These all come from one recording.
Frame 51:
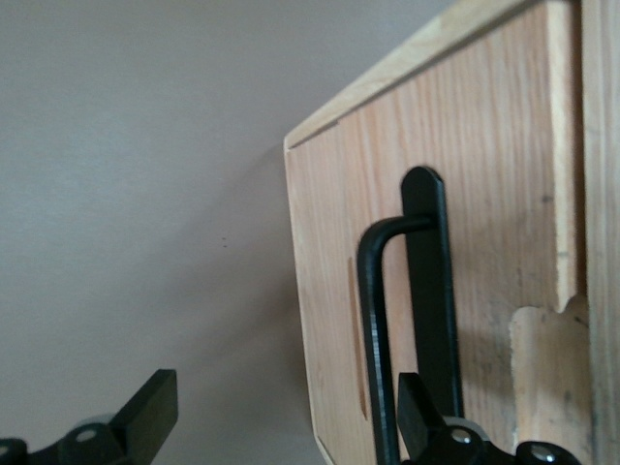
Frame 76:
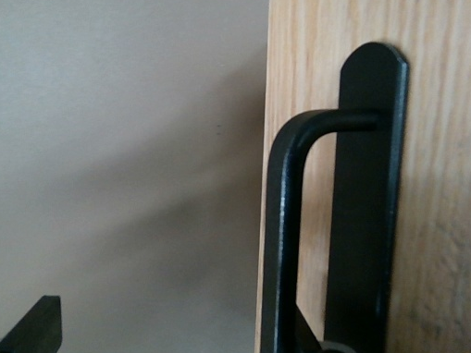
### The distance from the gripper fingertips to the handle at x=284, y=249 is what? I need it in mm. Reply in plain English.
The gap is 73 mm.

